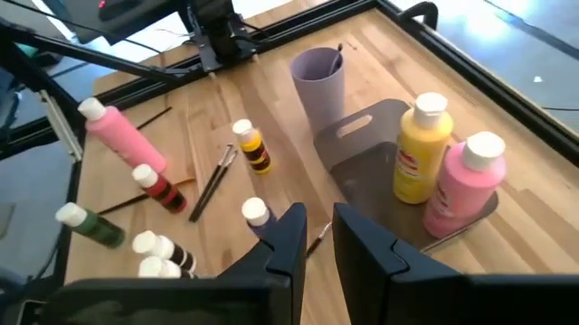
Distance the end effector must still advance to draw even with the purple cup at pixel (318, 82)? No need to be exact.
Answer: Roughly 0.30 m ahead of the tips.
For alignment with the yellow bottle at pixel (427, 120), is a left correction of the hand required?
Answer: no
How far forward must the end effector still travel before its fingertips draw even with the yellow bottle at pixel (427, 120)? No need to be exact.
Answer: The yellow bottle at pixel (427, 120) is 0.17 m ahead.
